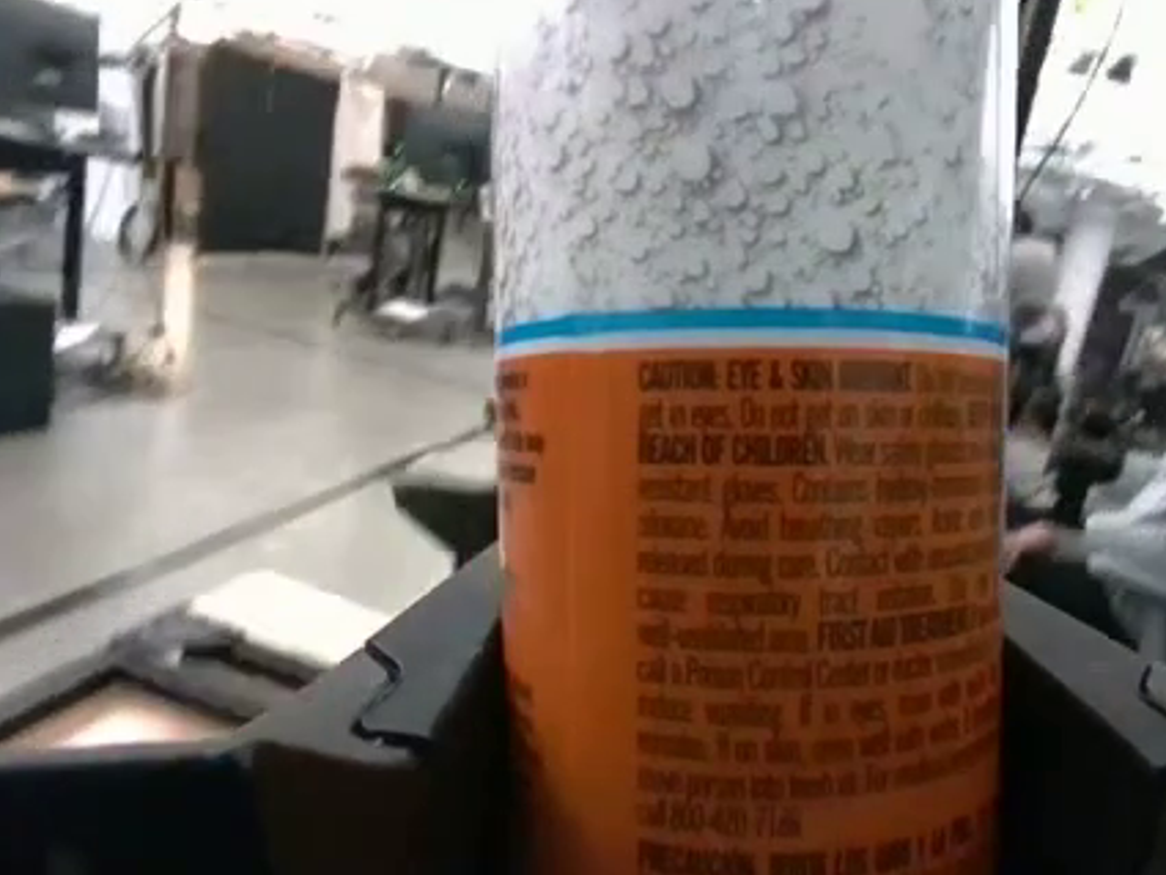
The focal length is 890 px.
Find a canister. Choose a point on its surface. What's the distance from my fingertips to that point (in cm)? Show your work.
Where the fingertips would meet: pixel (758, 593), depth ~ 11.0 cm
Canister: pixel (753, 349), depth ~ 6.4 cm
Ahead = object depth - fingertip depth = 6.4 - 11.0 = -4.6 cm
Right of the fingertips ~ -0.5 cm
Down from the fingertips ~ -2.5 cm
Distance = sqrt(ahead**2 + right**2 + down**2) = sqrt((-4.6)**2 + (-0.5)**2 + (-2.5)**2) = 5.3 cm
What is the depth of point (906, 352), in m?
0.065
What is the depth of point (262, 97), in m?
5.260
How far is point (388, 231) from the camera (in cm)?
554.3
